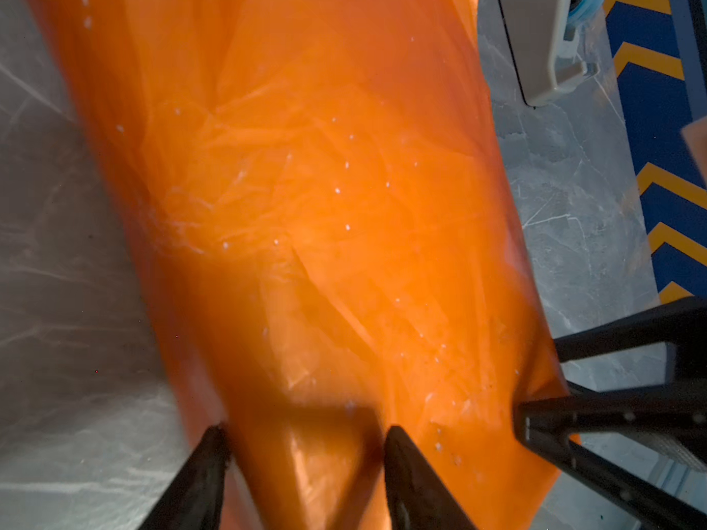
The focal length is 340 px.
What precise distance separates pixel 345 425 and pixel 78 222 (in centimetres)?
11.7

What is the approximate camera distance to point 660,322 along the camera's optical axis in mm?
164

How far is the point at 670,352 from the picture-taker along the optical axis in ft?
0.552

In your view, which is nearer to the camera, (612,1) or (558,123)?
(558,123)

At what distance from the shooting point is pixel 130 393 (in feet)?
0.405

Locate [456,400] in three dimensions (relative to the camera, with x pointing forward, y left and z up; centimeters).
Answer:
(12.0, -3.3, -4.2)

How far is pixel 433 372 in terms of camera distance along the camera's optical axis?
0.113m

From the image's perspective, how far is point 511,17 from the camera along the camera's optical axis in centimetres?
32.1

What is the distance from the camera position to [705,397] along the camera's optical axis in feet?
0.375

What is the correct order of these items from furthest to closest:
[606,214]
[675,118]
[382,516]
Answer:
[675,118], [606,214], [382,516]

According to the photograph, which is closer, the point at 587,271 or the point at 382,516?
the point at 382,516

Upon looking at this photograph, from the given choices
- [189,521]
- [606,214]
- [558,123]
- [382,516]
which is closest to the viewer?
[189,521]

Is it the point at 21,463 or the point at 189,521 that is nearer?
the point at 189,521

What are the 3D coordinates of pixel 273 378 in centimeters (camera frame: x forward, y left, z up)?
(7.9, 1.9, -2.5)

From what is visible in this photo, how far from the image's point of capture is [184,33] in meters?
0.066

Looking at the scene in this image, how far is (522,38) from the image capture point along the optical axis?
1.053 feet

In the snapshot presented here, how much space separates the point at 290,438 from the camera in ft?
0.261

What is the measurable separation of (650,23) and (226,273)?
69.3 centimetres

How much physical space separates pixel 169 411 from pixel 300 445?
0.082 metres

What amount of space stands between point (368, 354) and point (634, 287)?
505 mm

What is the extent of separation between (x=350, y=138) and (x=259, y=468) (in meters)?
0.081

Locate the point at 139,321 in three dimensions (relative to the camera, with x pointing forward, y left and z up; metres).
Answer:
(0.127, 0.086, -0.021)
